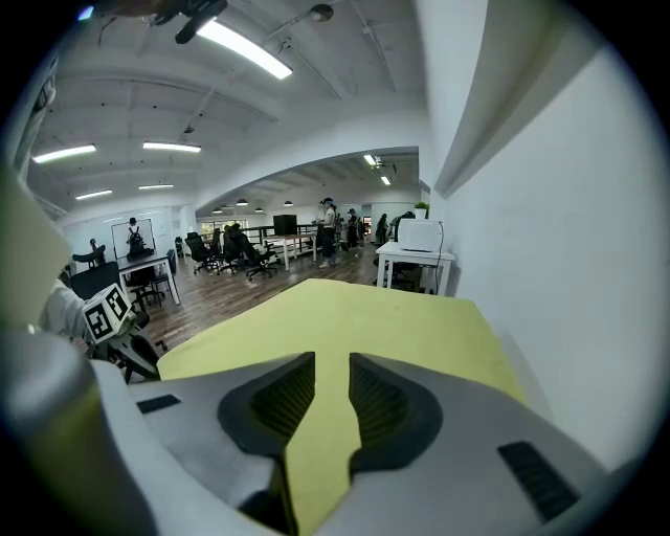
How far does the camera sit from the tablecloth near (344, 325)? -> 0.35 metres
Say the depth of the spot at pixel (271, 207). -> 5.04 metres
How much distance separates the camera from the spot at pixel (191, 222)? -> 4.66 metres
